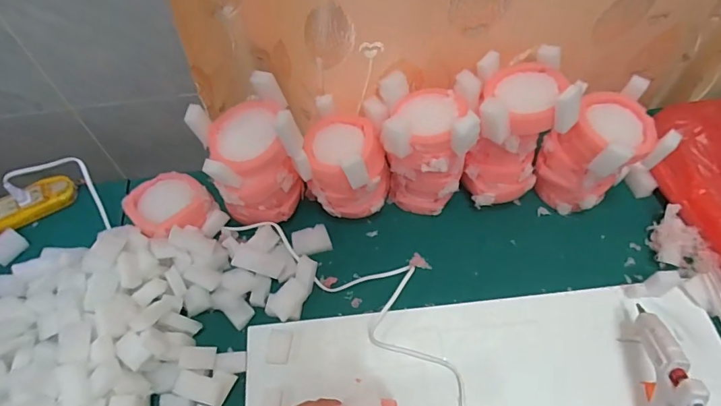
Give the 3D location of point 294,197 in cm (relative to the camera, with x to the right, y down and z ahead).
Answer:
(-9.5, -0.8, 64.6)

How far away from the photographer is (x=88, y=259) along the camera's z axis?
0.548 metres

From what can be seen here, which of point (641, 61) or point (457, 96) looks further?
point (641, 61)

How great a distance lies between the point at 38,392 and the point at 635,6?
81.4 centimetres

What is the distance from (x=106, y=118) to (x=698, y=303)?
96.7 cm

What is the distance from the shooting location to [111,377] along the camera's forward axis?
19.57 inches

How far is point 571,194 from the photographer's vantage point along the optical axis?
2.080 ft

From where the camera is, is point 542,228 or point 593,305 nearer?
point 593,305

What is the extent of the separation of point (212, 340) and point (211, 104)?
341 mm

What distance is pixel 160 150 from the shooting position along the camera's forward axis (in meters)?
0.889

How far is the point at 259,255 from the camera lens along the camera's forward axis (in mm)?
620

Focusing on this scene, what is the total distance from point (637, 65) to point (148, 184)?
2.425ft

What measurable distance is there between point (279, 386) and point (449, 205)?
0.346 m

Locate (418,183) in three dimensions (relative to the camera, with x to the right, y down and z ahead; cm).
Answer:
(8.3, -2.7, 64.0)

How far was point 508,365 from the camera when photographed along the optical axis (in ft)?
1.850

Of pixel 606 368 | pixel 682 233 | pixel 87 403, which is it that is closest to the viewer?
pixel 87 403

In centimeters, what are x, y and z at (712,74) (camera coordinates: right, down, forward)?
(58.7, -21.4, 75.3)

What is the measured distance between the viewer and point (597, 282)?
620mm

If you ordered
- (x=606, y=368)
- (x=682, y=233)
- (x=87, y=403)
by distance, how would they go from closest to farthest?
(x=87, y=403), (x=606, y=368), (x=682, y=233)

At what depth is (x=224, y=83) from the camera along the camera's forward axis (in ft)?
2.216

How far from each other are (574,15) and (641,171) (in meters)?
0.277

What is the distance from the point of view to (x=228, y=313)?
594 mm

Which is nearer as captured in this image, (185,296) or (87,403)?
(87,403)
